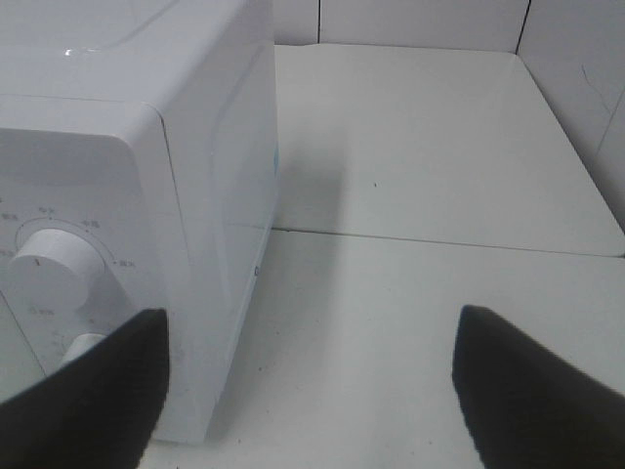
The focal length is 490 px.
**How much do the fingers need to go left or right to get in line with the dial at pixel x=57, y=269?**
111 mm left

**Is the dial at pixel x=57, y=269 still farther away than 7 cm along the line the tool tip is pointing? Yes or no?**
yes

